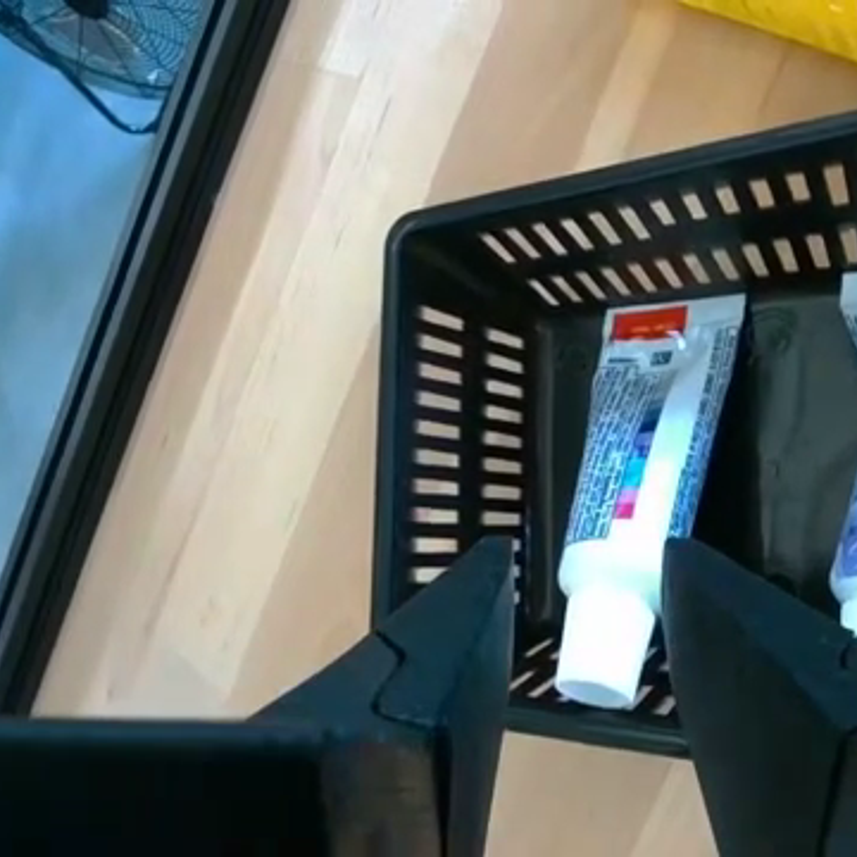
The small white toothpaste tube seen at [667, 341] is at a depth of 19.1 centimeters.
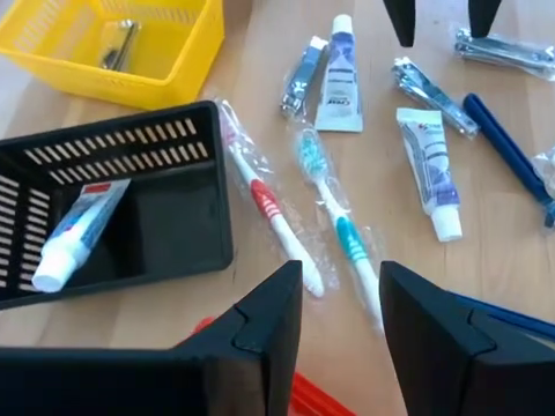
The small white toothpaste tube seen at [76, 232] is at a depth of 22.3 centimeters.
